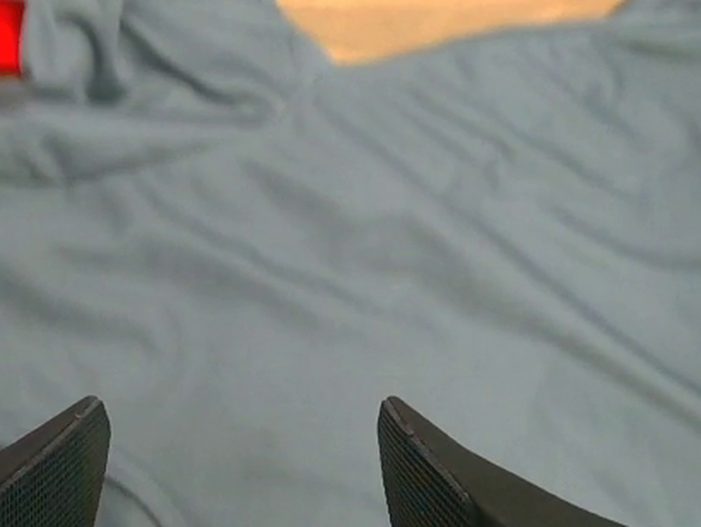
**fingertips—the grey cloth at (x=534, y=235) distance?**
269 millimeters.

